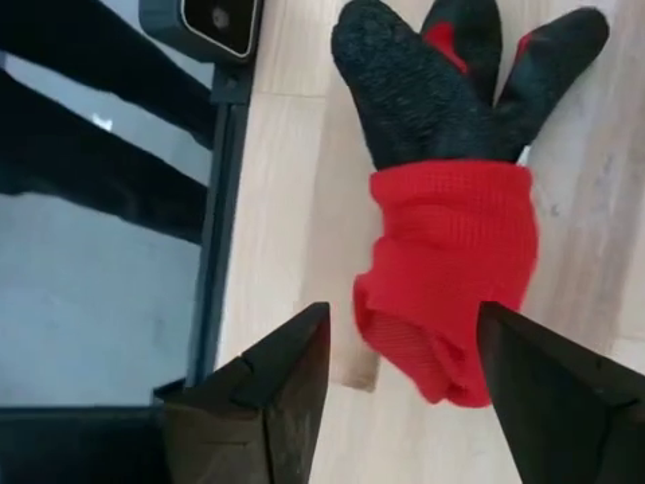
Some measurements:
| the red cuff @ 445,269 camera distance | 0.14 m |
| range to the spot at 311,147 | 0.22 m |
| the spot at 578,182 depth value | 0.17 m |
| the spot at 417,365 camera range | 0.15 m |
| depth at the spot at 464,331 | 0.13 m |
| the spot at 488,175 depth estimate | 0.13 m |
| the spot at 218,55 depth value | 0.21 m |
